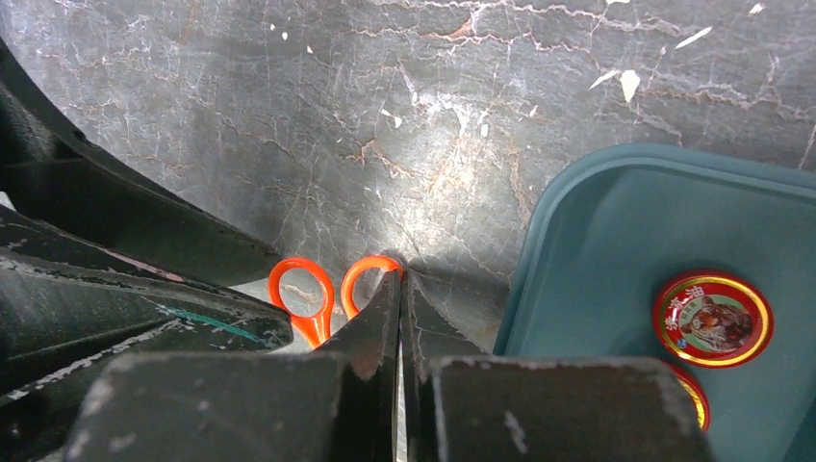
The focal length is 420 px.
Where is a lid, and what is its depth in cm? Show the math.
Position in the image: (712, 310)
Edge pixels: (713, 270), (713, 367)
Size in the image = 367 - 270 = 97 px
Real size ≈ 2.6 cm
Depth = focal length · real size / size in the image = 420 · 2.6 / 97 = 11.3 cm
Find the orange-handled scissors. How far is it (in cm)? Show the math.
Position in the image: (313, 326)
Edge pixels: (277, 263), (329, 323)
Size in the image = √((329 - 277)² + (323 - 263)²) = 79 px
Real size ≈ 3.2 cm
Depth = focal length · real size / size in the image = 420 · 3.2 / 79 = 17.0 cm
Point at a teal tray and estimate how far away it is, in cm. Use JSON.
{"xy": [652, 211], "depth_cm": 11.5}
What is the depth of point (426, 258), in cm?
14.9
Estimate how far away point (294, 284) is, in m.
0.179
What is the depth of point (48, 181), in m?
0.131
